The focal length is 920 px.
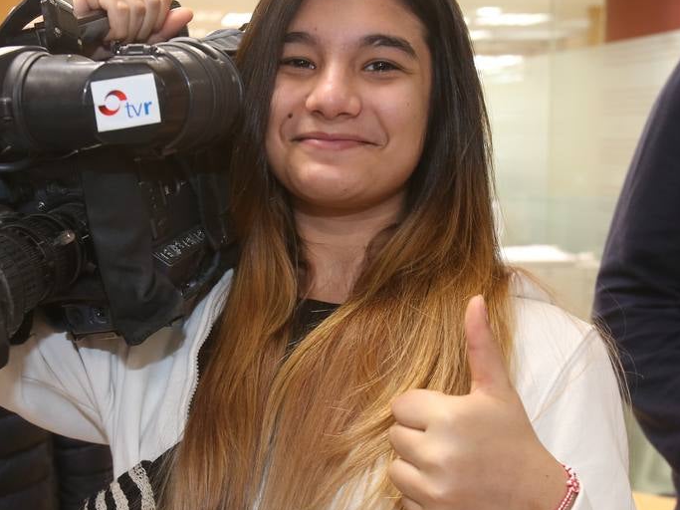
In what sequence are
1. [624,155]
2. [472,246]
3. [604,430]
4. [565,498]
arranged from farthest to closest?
[624,155] > [472,246] > [604,430] > [565,498]

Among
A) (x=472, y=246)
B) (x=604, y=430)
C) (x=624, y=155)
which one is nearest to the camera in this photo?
(x=604, y=430)

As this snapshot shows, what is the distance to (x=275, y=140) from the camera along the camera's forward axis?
1.02 m

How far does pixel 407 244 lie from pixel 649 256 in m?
0.45

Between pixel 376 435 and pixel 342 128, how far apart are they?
1.06 ft

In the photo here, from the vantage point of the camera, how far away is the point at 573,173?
397 centimetres

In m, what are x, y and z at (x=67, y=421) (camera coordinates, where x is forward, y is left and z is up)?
(1.04, 0.32, -0.19)

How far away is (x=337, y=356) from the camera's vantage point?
951 millimetres

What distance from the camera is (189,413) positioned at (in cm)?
93

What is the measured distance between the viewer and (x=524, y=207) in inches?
178

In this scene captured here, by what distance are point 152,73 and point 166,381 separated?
1.21 feet

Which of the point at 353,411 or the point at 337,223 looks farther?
the point at 337,223

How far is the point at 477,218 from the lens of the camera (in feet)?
3.47

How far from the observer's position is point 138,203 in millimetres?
834

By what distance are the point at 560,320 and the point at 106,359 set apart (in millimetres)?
481

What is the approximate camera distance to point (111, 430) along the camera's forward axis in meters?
0.98

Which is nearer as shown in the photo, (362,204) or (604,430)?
(604,430)

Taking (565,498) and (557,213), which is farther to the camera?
(557,213)

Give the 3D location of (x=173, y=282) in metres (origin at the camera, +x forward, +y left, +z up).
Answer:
(0.88, 0.16, -0.03)

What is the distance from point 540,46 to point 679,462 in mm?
3247

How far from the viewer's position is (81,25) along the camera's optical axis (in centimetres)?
90

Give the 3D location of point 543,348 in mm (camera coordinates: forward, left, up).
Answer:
(930, -199, -92)

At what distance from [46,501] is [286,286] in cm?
78
